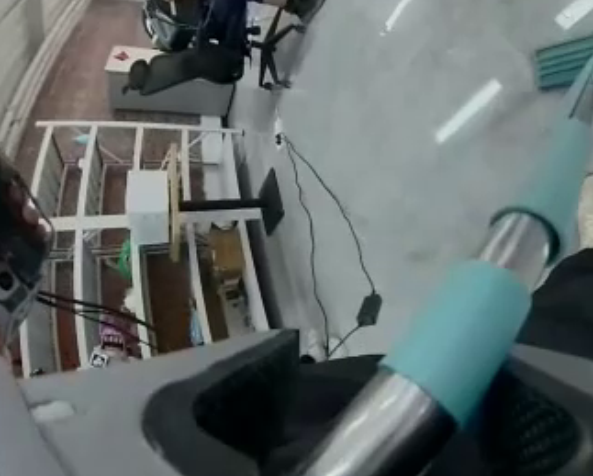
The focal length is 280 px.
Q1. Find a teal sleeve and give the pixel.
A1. [476, 317]

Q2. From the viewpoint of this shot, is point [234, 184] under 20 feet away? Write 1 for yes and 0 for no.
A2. 1

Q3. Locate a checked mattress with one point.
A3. This image doesn't seem to have a checked mattress in it.

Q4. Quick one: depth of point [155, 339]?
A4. 7 feet.

